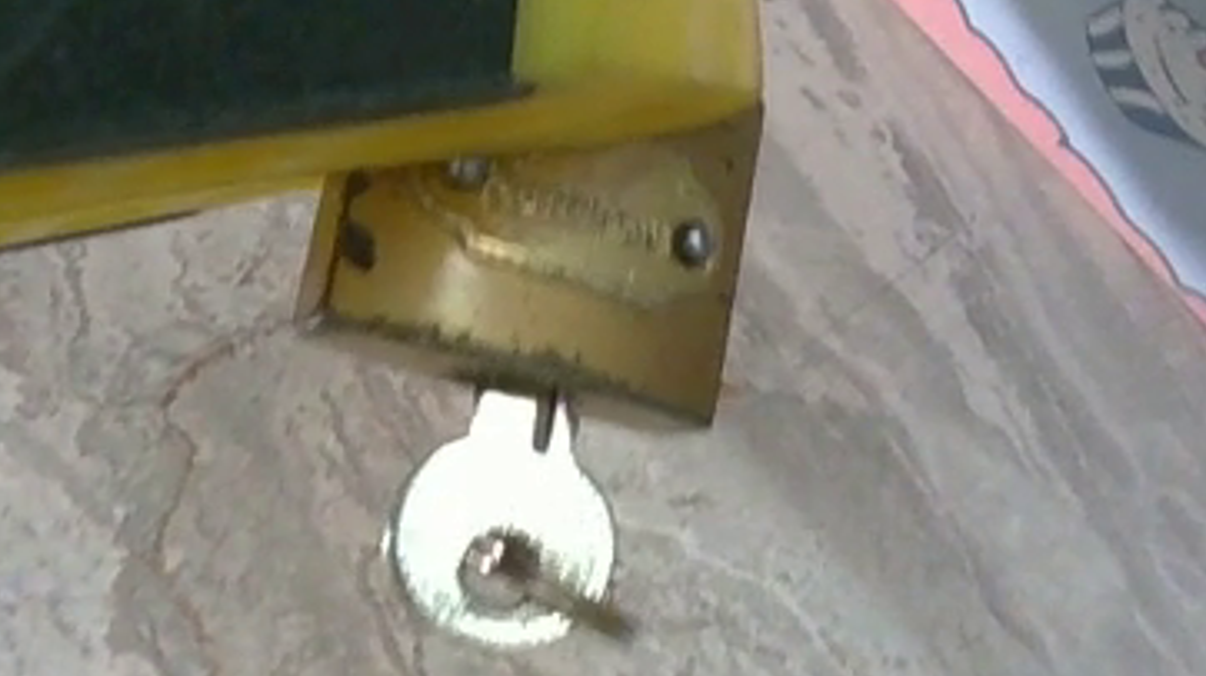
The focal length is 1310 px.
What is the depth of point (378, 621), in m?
0.134
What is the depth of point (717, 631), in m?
0.131
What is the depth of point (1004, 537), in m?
0.131
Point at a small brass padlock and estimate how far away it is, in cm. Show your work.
Pixel: (531, 271)
Edge pixels: (320, 205), (738, 272)
Size in pixels = sqrt((738 - 320)^2 + (272 - 205)^2) = 423 px
Physical size ≈ 2.8 cm
Depth = focal length * physical size / size in pixels = 1310 * 2.8 / 423 = 8.7 cm
